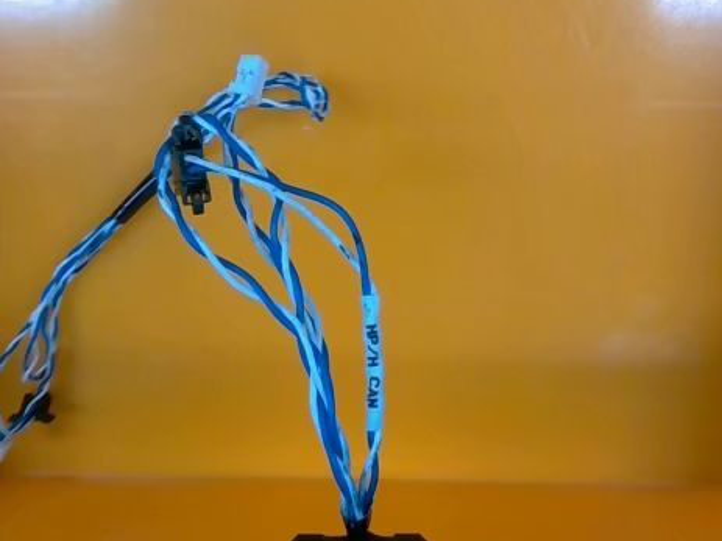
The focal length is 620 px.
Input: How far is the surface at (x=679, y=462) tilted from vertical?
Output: 90 deg
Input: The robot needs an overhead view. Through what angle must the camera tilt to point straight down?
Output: 19 deg
